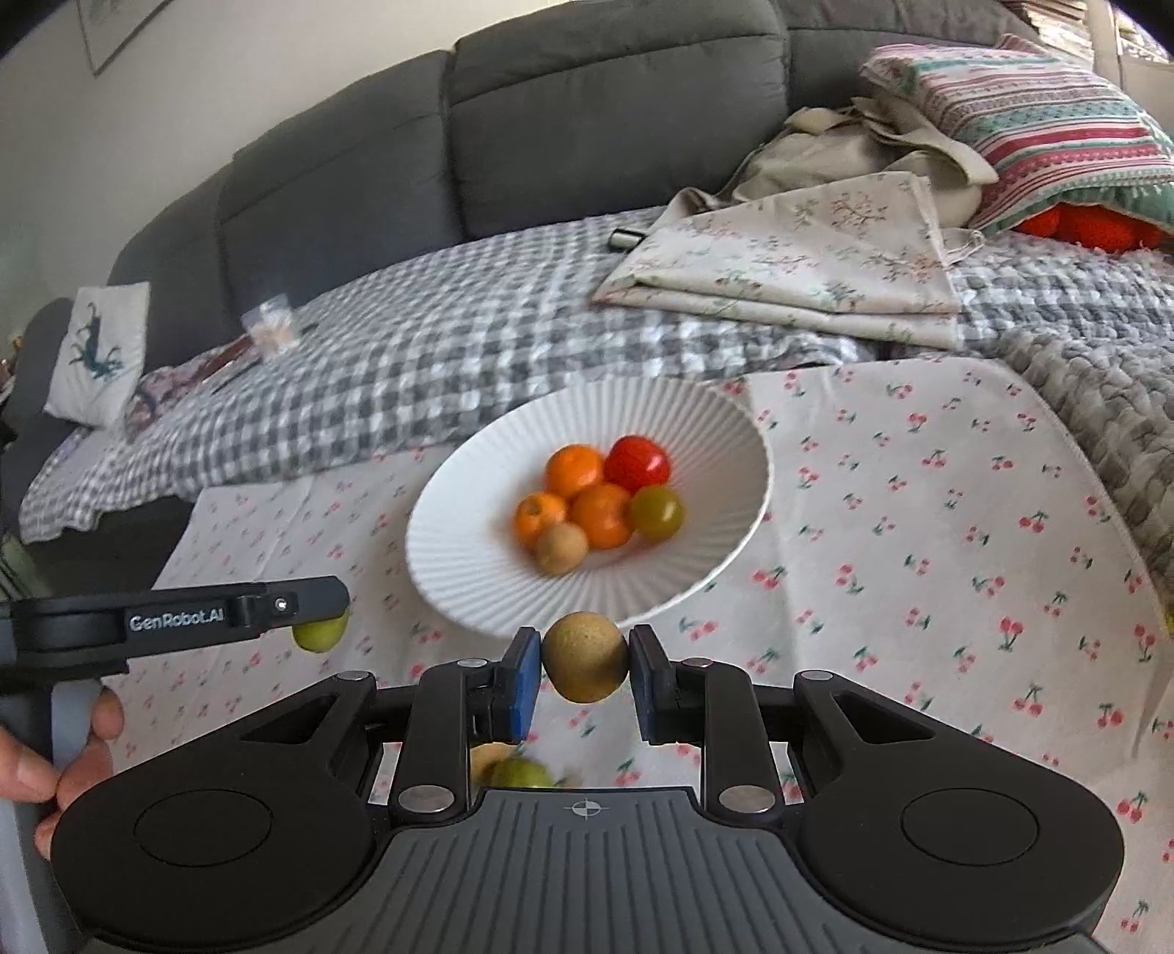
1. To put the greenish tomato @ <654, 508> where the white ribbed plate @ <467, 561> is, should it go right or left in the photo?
left
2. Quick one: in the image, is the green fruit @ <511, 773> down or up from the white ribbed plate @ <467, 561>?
down
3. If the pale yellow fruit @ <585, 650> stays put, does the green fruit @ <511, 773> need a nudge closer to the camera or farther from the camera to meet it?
closer
